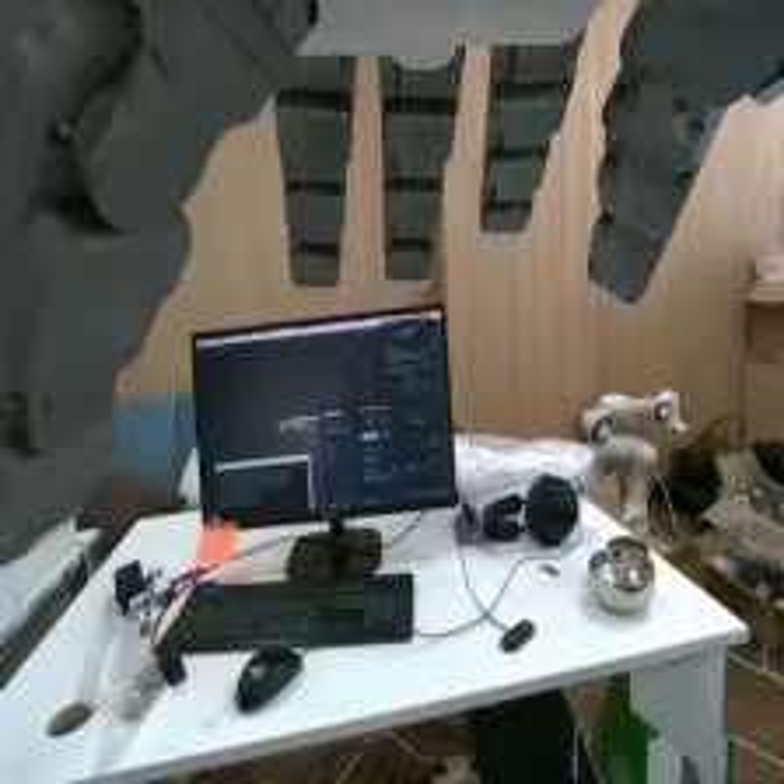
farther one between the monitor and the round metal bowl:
the monitor
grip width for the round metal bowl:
10.1 centimetres
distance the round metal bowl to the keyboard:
56.0 centimetres
